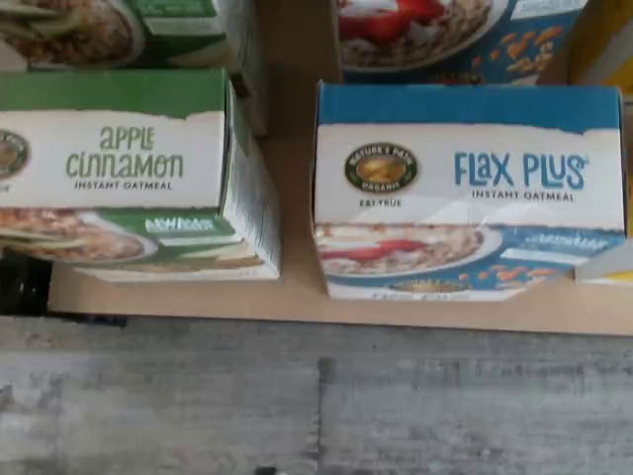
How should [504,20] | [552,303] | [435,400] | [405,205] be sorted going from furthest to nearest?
[435,400]
[552,303]
[504,20]
[405,205]

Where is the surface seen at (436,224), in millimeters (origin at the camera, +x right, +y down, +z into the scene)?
(44, -10, 235)

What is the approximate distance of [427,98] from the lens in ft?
0.804

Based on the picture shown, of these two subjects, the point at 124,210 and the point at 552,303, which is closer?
the point at 124,210

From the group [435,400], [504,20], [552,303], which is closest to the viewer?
[504,20]

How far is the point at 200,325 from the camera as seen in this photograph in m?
0.520

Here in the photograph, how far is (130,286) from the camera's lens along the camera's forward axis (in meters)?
0.445

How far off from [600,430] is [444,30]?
1.163 feet

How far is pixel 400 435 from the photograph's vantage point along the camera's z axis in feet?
1.624

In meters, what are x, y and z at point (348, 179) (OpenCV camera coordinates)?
(0.010, -0.028, 0.240)

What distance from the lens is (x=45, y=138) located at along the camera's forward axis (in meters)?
0.251

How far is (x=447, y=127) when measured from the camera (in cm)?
24.1

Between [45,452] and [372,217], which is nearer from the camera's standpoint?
[372,217]

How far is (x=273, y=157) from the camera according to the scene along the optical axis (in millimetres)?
453

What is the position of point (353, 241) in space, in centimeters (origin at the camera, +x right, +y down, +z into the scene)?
(1.2, -0.3, 25.4)

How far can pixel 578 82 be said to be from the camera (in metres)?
0.435

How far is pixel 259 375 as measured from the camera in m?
0.510

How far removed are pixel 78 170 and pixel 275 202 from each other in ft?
0.559

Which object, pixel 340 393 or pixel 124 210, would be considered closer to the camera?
pixel 124 210

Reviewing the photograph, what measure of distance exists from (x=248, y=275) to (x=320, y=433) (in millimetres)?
174

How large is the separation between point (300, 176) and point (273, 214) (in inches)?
2.59

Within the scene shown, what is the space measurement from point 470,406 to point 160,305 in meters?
0.263

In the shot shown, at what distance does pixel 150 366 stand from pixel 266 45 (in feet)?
0.935
